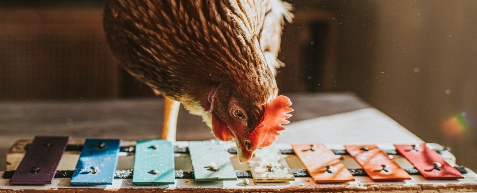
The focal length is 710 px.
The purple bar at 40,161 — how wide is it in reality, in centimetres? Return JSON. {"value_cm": 2.8}
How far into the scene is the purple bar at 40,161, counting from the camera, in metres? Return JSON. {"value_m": 0.553}
